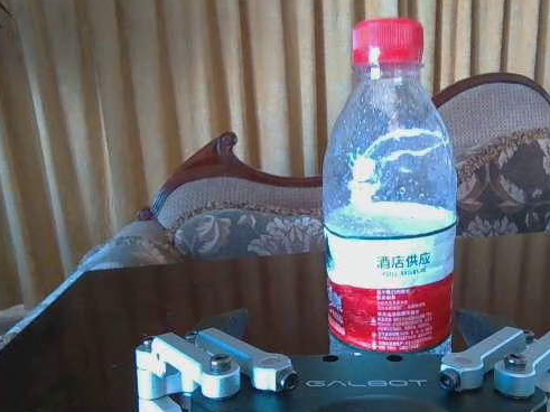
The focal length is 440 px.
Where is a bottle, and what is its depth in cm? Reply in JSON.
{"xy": [389, 167], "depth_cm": 19.4}
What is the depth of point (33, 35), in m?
1.91
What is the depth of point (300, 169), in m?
2.22
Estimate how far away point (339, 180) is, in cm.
20.7
